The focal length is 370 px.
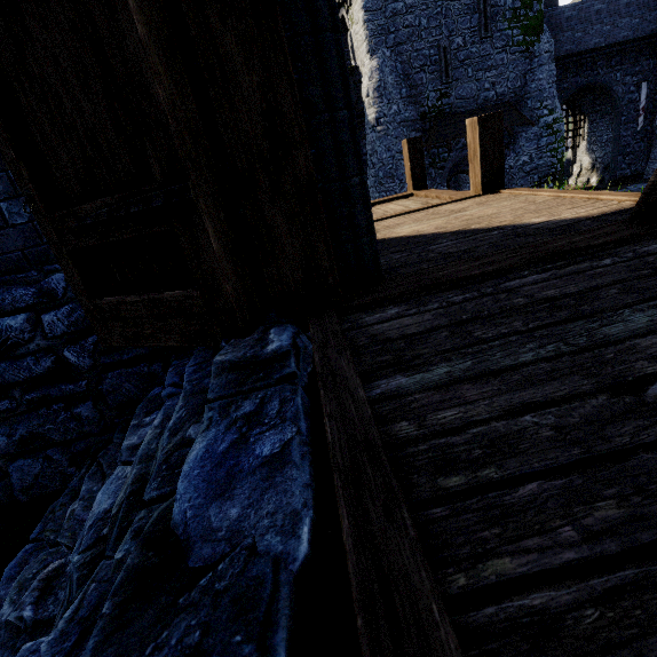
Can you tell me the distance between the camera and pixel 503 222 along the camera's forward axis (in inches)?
133

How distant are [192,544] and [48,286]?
8.83 feet

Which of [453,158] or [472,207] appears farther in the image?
[453,158]

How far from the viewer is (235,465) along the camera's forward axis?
48.7 inches

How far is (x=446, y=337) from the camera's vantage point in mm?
1659

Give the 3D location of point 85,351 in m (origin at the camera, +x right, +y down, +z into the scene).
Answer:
(-1.80, 0.17, 2.72)

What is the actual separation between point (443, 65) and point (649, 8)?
14.8 meters

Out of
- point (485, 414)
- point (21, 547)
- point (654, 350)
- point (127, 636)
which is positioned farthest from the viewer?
point (21, 547)

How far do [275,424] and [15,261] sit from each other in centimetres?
300

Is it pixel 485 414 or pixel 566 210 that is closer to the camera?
pixel 485 414

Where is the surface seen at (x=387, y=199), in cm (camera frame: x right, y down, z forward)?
(127, -275, 781)

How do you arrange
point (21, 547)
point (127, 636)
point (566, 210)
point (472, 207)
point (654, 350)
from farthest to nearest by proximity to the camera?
point (472, 207) > point (566, 210) > point (21, 547) > point (654, 350) > point (127, 636)

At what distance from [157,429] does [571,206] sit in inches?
152

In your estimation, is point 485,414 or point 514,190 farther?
point 514,190

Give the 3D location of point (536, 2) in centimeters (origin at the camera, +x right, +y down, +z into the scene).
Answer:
(1113, -1741, 1952)

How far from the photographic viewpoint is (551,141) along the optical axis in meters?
21.5

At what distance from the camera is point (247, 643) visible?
770 mm

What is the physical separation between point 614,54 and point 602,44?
1194 millimetres

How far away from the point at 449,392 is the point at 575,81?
3241 cm

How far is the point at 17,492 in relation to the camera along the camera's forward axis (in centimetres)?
288

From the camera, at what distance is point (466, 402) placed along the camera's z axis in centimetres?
123

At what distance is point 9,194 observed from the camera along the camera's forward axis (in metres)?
2.81

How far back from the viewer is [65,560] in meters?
1.90
